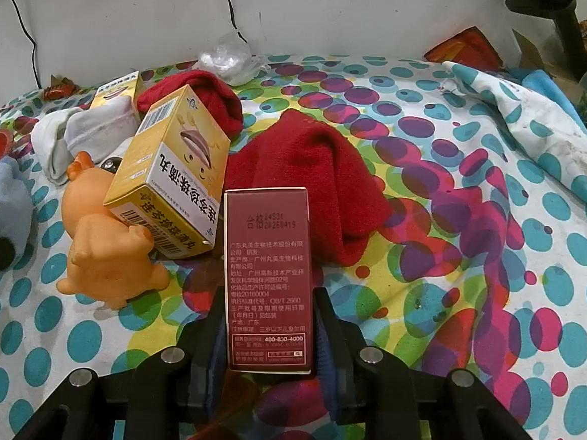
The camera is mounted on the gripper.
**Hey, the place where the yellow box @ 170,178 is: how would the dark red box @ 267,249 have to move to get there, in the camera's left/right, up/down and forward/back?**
0.043 m to the left, 0.027 m up and 0.032 m forward

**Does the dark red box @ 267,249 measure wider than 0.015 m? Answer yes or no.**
yes

